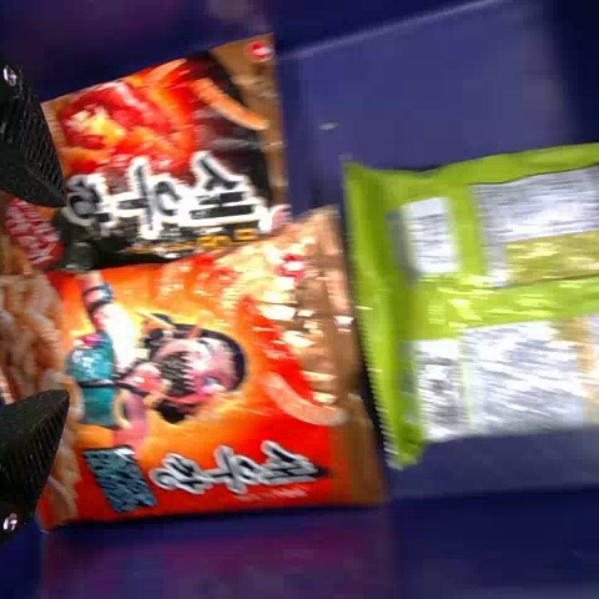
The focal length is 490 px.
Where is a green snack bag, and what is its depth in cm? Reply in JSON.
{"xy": [499, 277], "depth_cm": 23.6}
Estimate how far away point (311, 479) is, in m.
0.27
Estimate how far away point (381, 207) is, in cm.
26.3
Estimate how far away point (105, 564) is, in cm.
28.7
